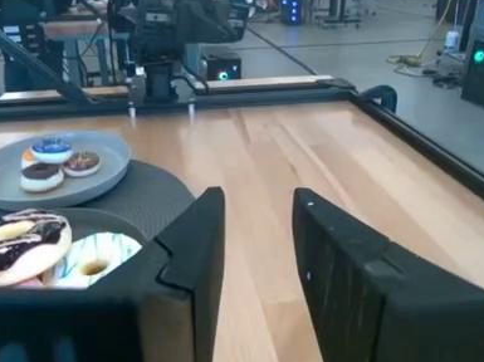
* **jaw tip to the white donut seen at (101, 250) distance:** 26.0 cm
* **the cream donut seen at (4, 255) forward distance from tips along the tool axis:** 14.0 cm
* **claw alignment to the cream donut seen at (4, 255):** 16.0 cm left, 11.2 cm down
